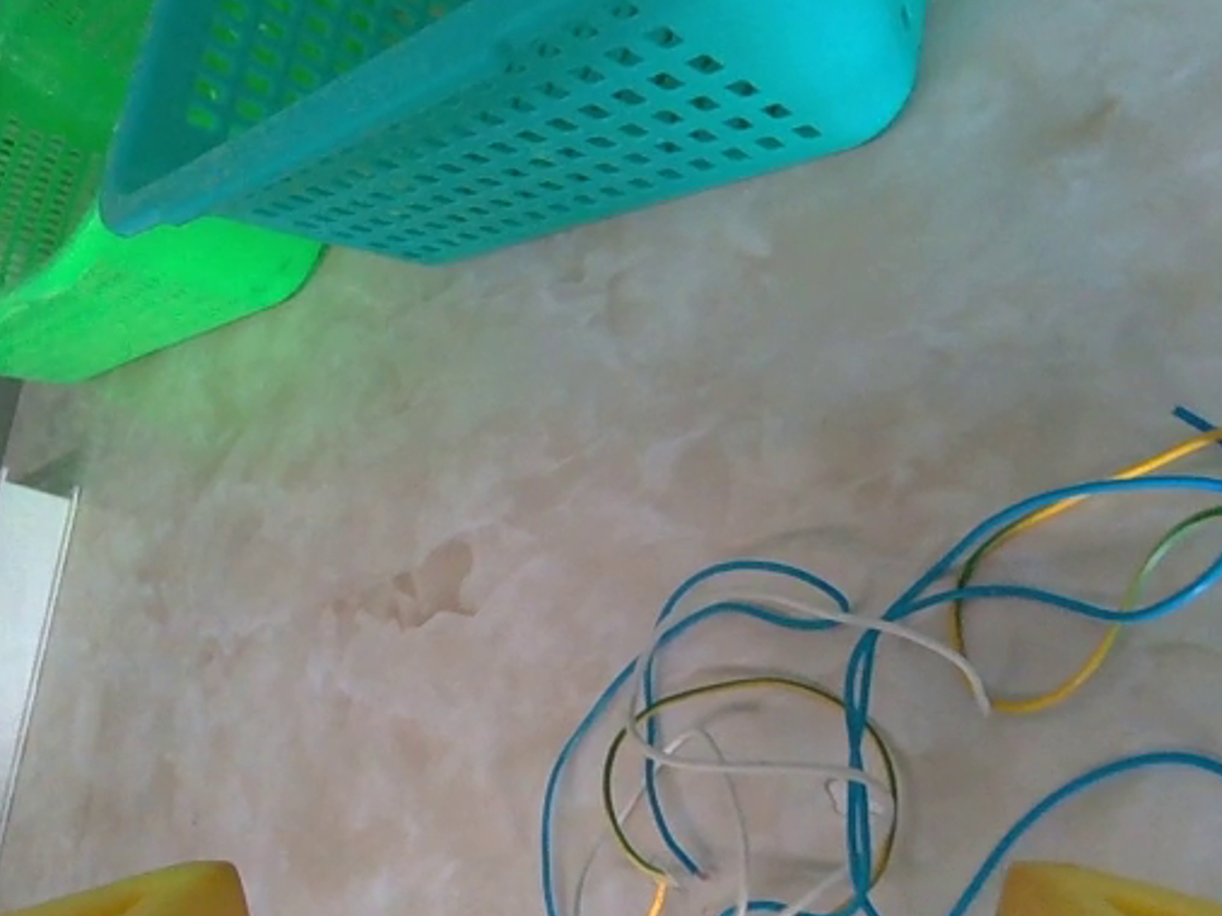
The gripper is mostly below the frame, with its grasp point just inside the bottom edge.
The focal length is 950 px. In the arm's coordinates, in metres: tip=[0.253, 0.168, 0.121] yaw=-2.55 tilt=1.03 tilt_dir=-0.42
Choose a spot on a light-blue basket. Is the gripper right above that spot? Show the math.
Light-blue basket: pixel (406, 109)
Spot straight below the gripper: (1022, 908)
Offset right in the image: about -0.062 m
Offset up in the image: about 0.151 m
Image right, in the arm's axes = (cos(yaw), sin(yaw)) = (cos(-2.55), sin(-2.55)) = (-0.830, -0.558)
Image up, in the arm's axes = (-sin(yaw), cos(yaw)) = (0.558, -0.830)
Move = offset right * image right + offset up * image up = -0.062 * (-0.830, -0.558) + 0.151 * (0.558, -0.830) = (0.136, -0.091) m
Goal = tip + move = (0.253, 0.168) + (0.136, -0.091) = (0.389, 0.077) m
Distance to move = sqrt(0.136^2 + (-0.091)^2) = 0.164 m
Lined up (within 0.02 m)? 0.164 >= 0.02, so no
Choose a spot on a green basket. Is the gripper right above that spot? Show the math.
Green basket: pixel (15, 283)
Spot straight below the gripper: (1022, 908)
Offset right in the image: about -0.313 m
Offset up in the image: about 0.230 m
Image right, in the arm's axes = (cos(yaw), sin(yaw)) = (cos(-2.55), sin(-2.55)) = (-0.830, -0.558)
Image up, in the arm's axes = (-sin(yaw), cos(yaw)) = (0.558, -0.830)
Move = offset right * image right + offset up * image up = -0.313 * (-0.830, -0.558) + 0.230 * (0.558, -0.830) = (0.388, -0.016) m
Goal = tip + move = (0.253, 0.168) + (0.388, -0.016) = (0.641, 0.152) m
Distance to move = sqrt(0.388^2 + (-0.016)^2) = 0.388 m
Lined up (within 0.02 m)? 0.388 >= 0.02, so no
